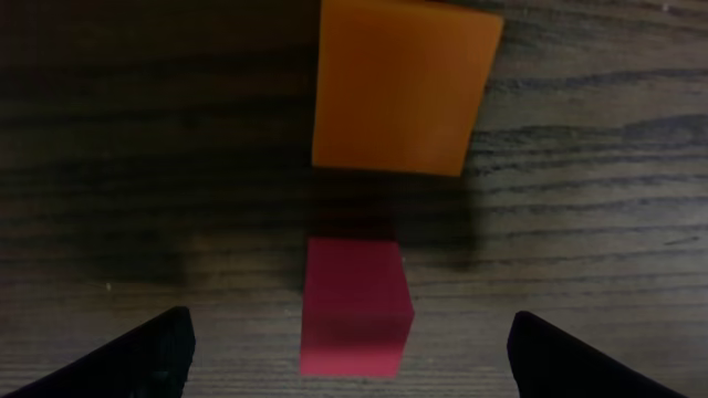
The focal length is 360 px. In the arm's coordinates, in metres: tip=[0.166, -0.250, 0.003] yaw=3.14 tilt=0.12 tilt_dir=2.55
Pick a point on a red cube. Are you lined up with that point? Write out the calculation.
Red cube: pixel (357, 305)
Going straight down, the gripper lands at: (347, 331)
Offset right in the image ~ 0.002 m
Offset up in the image ~ 0.015 m
Image right, in the arm's axes = (cos(yaw), sin(yaw)) = (cos(3.14), sin(3.14)) = (-1.000, 0.002)
Image up, in the arm's axes = (-sin(yaw), cos(yaw)) = (-0.002, -1.000)
Move = offset right * image right + offset up * image up = 0.002 * (-1.000, 0.002) + 0.015 * (-0.002, -1.000) = (-0.002, -0.015) m
Goal = tip + move = (0.166, -0.250) + (-0.002, -0.015) = (0.164, -0.265) m
Distance to move = sqrt((-0.002)**2 + (-0.015)**2) = 0.015 m
Lined up (within 0.02 m)? 0.015 < 0.02, so yes
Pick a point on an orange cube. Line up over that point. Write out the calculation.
Orange cube: pixel (406, 49)
Going straight down, the gripper lands at: (347, 331)
Offset right in the image ~ 0.006 m
Offset up in the image ~ 0.072 m
Image right, in the arm's axes = (cos(yaw), sin(yaw)) = (cos(3.14), sin(3.14)) = (-1.000, 0.002)
Image up, in the arm's axes = (-sin(yaw), cos(yaw)) = (-0.002, -1.000)
Move = offset right * image right + offset up * image up = 0.006 * (-1.000, 0.002) + 0.072 * (-0.002, -1.000) = (-0.006, -0.072) m
Goal = tip + move = (0.166, -0.250) + (-0.006, -0.072) = (0.160, -0.322) m
Distance to move = sqrt((-0.006)**2 + (-0.072)**2) = 0.072 m
Lined up already (within 0.02 m)? 0.072 >= 0.02, so no
